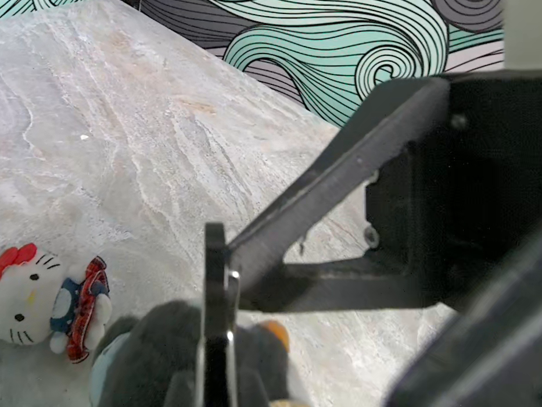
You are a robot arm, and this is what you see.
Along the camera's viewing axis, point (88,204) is 35.3 centimeters out.
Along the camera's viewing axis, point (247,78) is 63.0 centimeters out.
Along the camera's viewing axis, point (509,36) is 12.1 centimeters out.
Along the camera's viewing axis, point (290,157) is 52.4 centimeters out.
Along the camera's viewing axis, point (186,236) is 37.4 centimeters out.
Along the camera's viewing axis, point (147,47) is 58.4 centimeters out.
